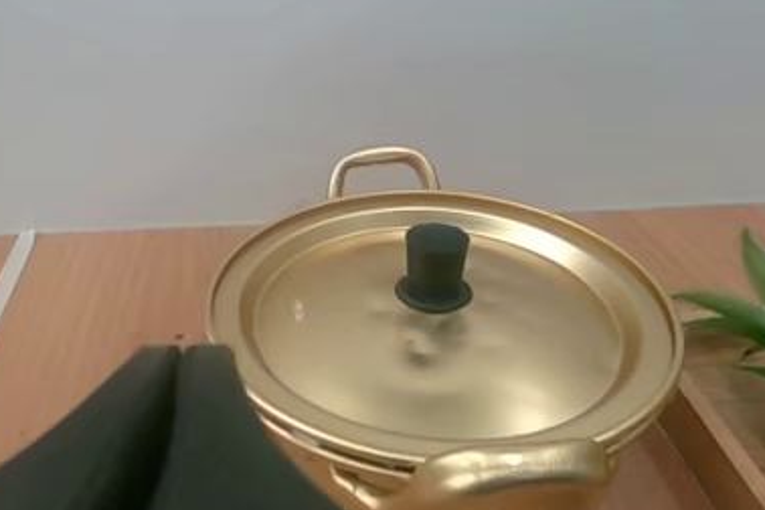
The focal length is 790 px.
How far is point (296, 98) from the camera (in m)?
0.468
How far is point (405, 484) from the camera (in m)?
0.226
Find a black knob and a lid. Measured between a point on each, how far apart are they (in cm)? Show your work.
Black knob: at (432, 288), depth ~ 28.4 cm
Lid: at (405, 328), depth ~ 27.5 cm
Difference across the image ~ 1.7 cm
Depth difference = 28.4 - 27.5 = 0.9 cm
Straight-line distance = sqrt(difference across the image**2 + depth difference**2) = sqrt(1.7**2 + 0.9**2) = 1.9 cm
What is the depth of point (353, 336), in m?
0.276
